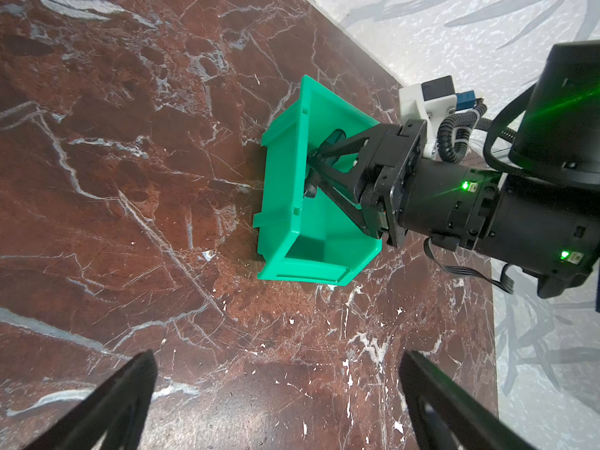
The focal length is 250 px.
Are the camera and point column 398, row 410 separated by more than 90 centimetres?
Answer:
no
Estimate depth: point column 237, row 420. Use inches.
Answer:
9.6 inches
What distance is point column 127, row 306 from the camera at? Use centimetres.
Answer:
19.6 centimetres
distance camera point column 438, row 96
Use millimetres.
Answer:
236 millimetres
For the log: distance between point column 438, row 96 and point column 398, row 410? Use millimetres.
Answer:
407 millimetres
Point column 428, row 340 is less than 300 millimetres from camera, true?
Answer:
no
